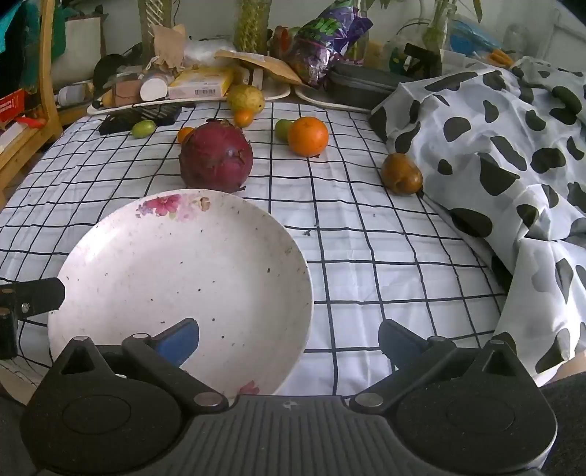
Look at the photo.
Measured from the camera, point (205, 72) is 448 mm away.
Depth-wise, of point (307, 399) and point (303, 305), the nearer is point (307, 399).
The range from the camera to point (91, 183) is 283 mm.
Between point (290, 289) and point (79, 148), the one that lies farther from the camera is point (79, 148).
The camera depth at point (93, 177) is 290 mm.
